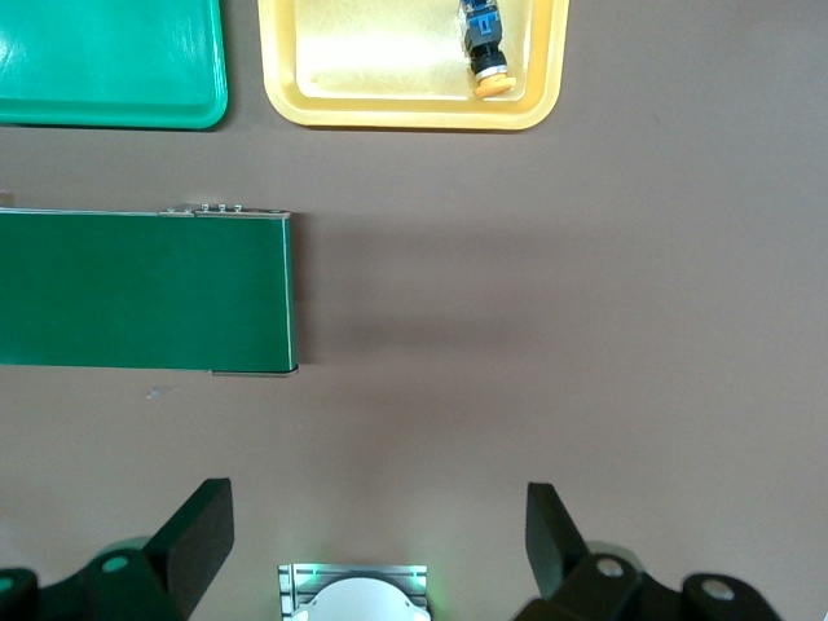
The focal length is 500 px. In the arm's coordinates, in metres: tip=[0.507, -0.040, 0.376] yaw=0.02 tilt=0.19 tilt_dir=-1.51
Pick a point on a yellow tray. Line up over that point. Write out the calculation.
Yellow tray: pixel (364, 64)
Where the gripper would land: (400, 260)
Gap right in the image ≈ -0.030 m
Gap up in the image ≈ 0.188 m
Image right, in the arm's axes = (cos(yaw), sin(yaw)) = (cos(0.02), sin(0.02)) = (1.000, 0.020)
Image up, in the arm's axes = (-sin(yaw), cos(yaw)) = (-0.020, 1.000)
Move = gap right · image right + gap up · image up = -0.030 · (1.000, 0.020) + 0.188 · (-0.020, 1.000) = (-0.034, 0.187) m
Target = tip + move = (0.507, -0.040) + (-0.034, 0.187) = (0.473, 0.147) m
Length of the move = √((-0.034)² + 0.187²) = 0.190 m
Lined up to begin with (within 0.02 m)? 0.190 ≥ 0.02, so no
